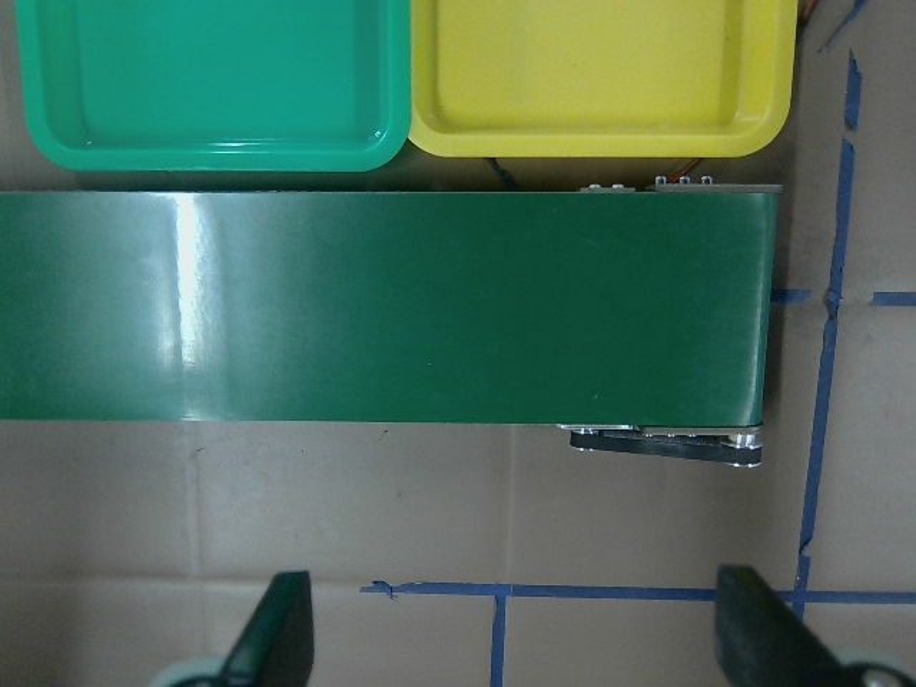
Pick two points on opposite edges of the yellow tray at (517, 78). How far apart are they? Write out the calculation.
Real size ≈ 25.2 cm
Edge pixels: (412, 78), (790, 78)
Apparent size = 790 − 412 = 378 px
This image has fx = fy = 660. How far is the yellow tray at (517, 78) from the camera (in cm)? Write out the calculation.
Distance = focal length × real size / apparent size = 660 × 25.2 / 378 = 44.0 cm
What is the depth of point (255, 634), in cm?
11.7
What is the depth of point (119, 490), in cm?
52.1
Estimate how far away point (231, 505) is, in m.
0.52
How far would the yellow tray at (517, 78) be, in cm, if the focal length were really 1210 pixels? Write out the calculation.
Distance = focal length × real size / apparent size = 1210 × 25.2 / 378 = 80.7 cm
